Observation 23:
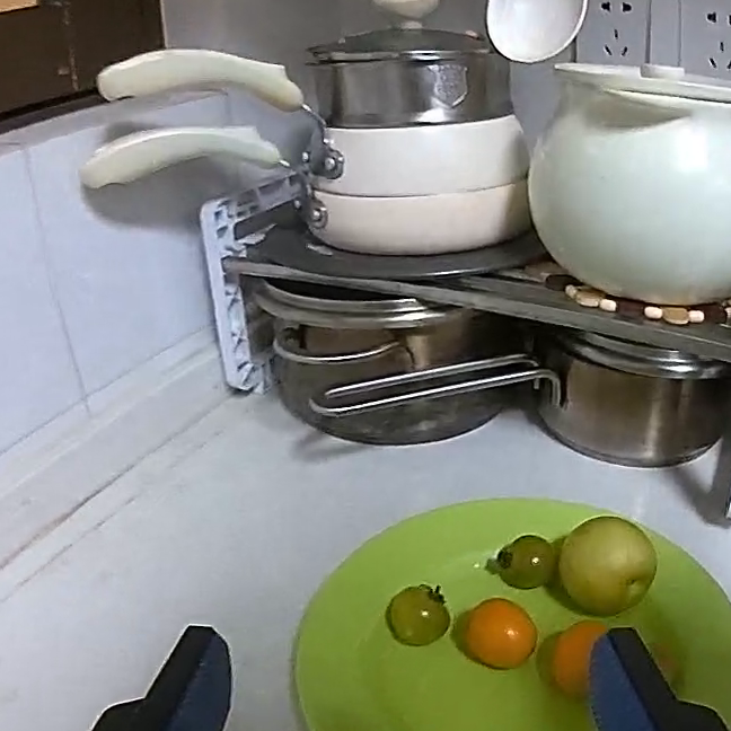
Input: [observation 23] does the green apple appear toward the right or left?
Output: right
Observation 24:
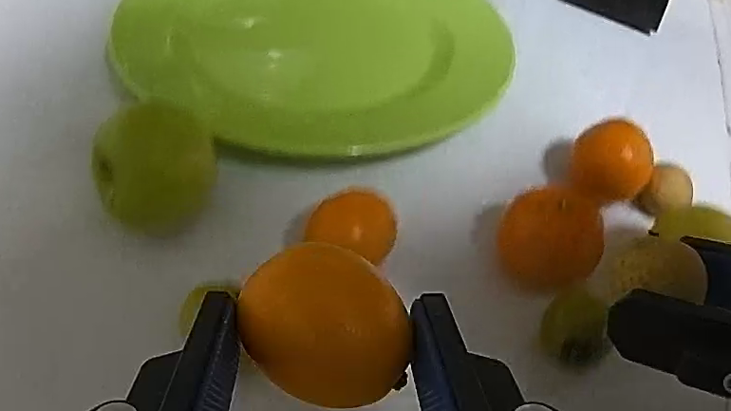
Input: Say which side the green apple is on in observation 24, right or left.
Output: left
